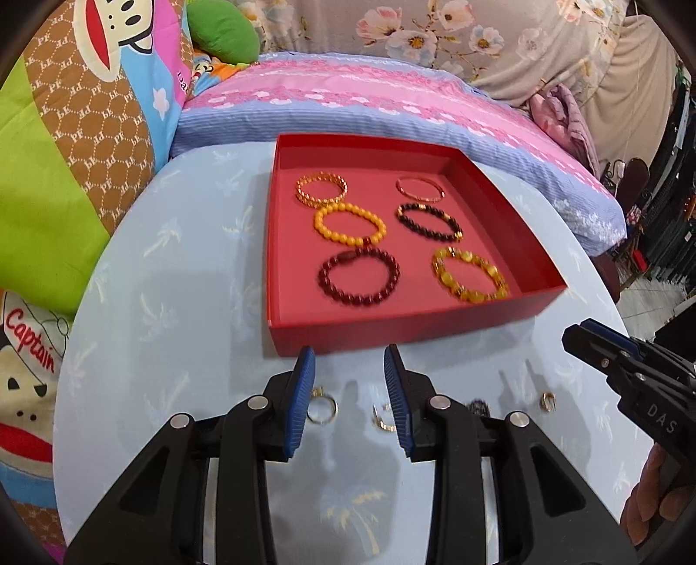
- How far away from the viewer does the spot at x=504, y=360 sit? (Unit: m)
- 0.189 m
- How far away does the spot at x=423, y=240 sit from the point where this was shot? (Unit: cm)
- 25.7 cm
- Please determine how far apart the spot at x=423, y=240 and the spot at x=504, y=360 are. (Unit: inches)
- 5.4 in
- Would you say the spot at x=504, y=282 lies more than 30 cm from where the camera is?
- no
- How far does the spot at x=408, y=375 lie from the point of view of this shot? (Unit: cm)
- 9.4 cm
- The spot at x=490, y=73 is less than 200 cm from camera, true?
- yes
